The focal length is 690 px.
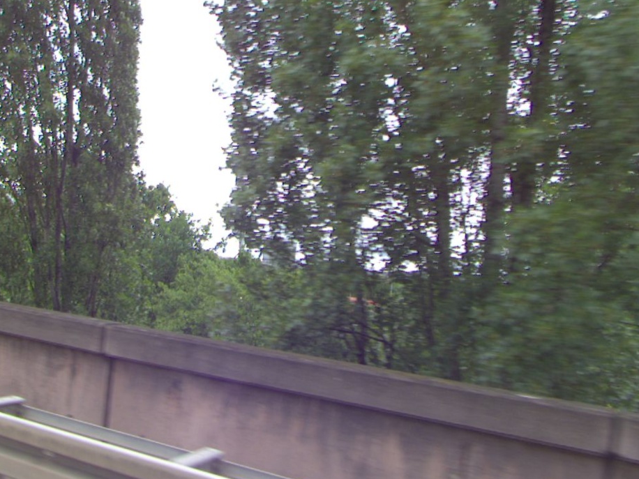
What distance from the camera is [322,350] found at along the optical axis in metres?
6.41

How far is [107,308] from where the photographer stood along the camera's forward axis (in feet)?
48.2

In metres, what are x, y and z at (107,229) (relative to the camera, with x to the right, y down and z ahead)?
(-4.41, -0.23, 13.91)

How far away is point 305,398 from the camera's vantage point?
398cm

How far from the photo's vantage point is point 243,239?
793cm

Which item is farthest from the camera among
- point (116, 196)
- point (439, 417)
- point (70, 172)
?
point (116, 196)

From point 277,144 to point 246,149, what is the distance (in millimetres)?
1068

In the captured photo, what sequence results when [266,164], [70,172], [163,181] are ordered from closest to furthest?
[266,164] → [70,172] → [163,181]

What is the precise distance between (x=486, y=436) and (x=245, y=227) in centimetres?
438

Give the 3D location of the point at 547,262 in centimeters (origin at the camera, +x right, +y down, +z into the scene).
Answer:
(122, 13, 405)

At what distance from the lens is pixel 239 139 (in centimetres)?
739

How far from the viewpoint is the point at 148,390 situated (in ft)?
14.4

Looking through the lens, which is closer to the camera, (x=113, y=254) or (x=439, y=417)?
(x=439, y=417)

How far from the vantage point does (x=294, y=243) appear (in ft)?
26.0

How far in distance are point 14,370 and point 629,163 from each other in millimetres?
4346

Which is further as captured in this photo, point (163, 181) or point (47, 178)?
point (163, 181)

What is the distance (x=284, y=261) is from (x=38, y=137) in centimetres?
847

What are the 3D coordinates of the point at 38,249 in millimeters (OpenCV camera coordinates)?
(-6283, 196, 14664)

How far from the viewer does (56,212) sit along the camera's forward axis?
13.8 metres

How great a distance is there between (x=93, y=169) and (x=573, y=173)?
33.6 feet

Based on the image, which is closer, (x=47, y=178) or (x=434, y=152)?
(x=434, y=152)

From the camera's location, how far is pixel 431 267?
7944 mm

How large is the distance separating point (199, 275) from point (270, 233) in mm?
23391
